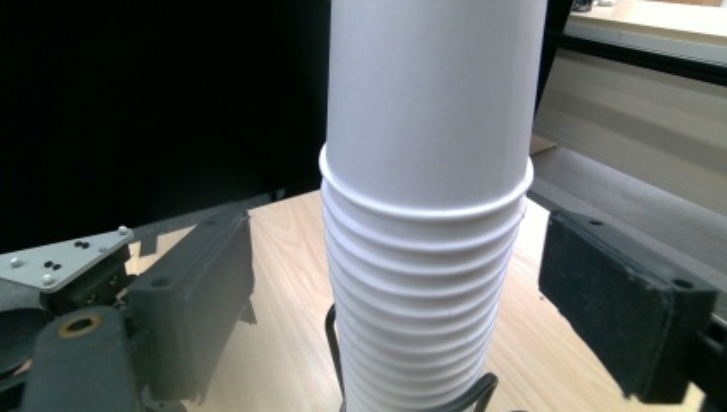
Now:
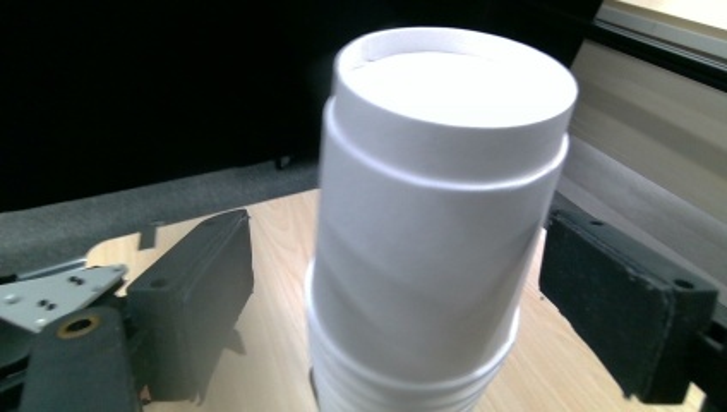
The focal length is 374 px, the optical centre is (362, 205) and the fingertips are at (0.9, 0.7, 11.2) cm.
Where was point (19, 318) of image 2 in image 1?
[24, 278]
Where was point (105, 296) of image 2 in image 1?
[111, 259]
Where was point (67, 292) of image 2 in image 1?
[73, 255]
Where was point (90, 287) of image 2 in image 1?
[96, 249]
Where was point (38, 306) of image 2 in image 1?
[44, 267]
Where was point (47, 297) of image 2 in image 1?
[52, 260]
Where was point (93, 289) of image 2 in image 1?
[99, 250]
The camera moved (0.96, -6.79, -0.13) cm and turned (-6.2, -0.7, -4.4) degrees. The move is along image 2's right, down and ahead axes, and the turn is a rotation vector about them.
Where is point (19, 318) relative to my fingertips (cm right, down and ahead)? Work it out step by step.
Same point in image 1: (24, 278)
Lens distortion: small
Without the rotation = (24, 278) rotated by (6.2, 0.7, 4.4) degrees = (33, 211)
Shift in y = 211 − 318 = -107 px
Pixels from centre = 211 − 205 = 6 px
Depth = (focal length × move down − pixels from centre × move ahead) / shift = (374 × (-6.79) − 6 × (-0.13)) / (-107) = (-2539.46 − (-0.78)) / (-107) = -2538.68 / (-107) = 23.7 cm
Right of the camera ≈ -21.9 cm
Down from the camera ≈ 7.2 cm
From the fingertips = (right, down, depth) − fingertips = (-21.9, 7.2, 23.7) − (0.9, 0.7, 11.2) = (-22.8, 6.5, 12.5) cm
Is that point where the fingertips would close? no
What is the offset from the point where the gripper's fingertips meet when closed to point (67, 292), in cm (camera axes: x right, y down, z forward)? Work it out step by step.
Same point in image 1: (73, 255)
Lens distortion: small
Without the rotation = (73, 255) rotated by (6.2, 0.7, 4.4) degrees = (80, 192)
Shift in y = 192 − 292 = -100 px
Pixels from centre = 192 − 205 = -13 px
Depth = (focal length × move down − pixels from centre × move ahead) / shift = (374 × (-6.79) − (-13) × (-0.13)) / (-100) = (-2539.46 − 1.69) / (-100) = -2541.15 / (-100) = 25.4 cm
Right of the camera ≈ -20.3 cm
Down from the camera ≈ 6.0 cm
From the fingertips = (right, down, depth) − fingertips = (-20.3, 6.0, 25.4) − (0.9, 0.7, 11.2) = (-21.2, 5.3, 14.2) cm
Is that point where the fingertips would close? no
